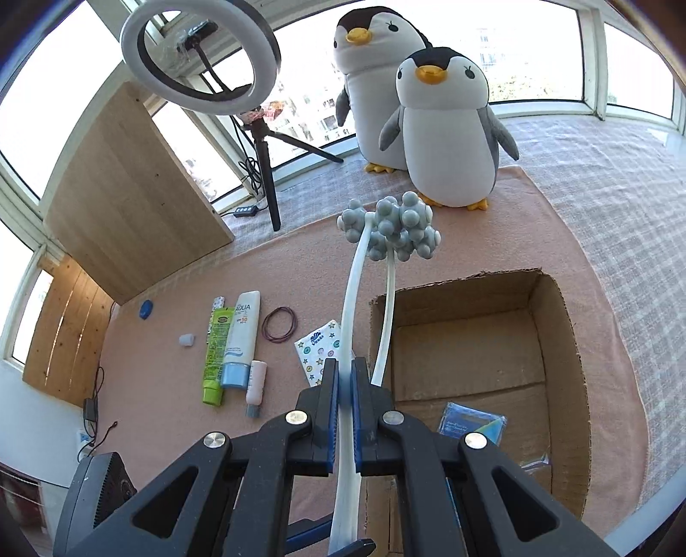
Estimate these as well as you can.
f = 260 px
**Measure the open cardboard box near x=566, y=327 to the white sunscreen tube near x=240, y=339, straight line. I need it in cm. Roughly is fine. Write numbers in words.**
Thirty-six centimetres.

**depth of the blue disc near x=147, y=309 relative to the green tube near x=215, y=356, how much more
I need it in cm. Roughly is fine. Write numbers in words.**
Seventeen centimetres.

**Is the little white cap near x=187, y=339 farther from the camera than the white sunscreen tube near x=240, y=339, or is it the other way around?**
The little white cap.

**How far away does the open cardboard box near x=566, y=327 sit from the point where this was shot? I need it in cm. Roughly is fine. Write numbers in words.**
Sixteen centimetres.

**Depth reading at the flat blue packet near x=472, y=424? I need it in cm. Roughly is fine. Write numbers in words.**
Nineteen centimetres.

**Please report the distance between the lens and the small pinkish bottle near x=256, y=388. I need it in cm. Roughly is fine. Write numbers in words.**
Twenty-nine centimetres.

**Between the point at x=436, y=277 and the point at x=523, y=315, which is nearer the lens?**
The point at x=523, y=315.

**Who's closer to the camera, the point at x=149, y=425 or the point at x=549, y=158?**
The point at x=549, y=158.

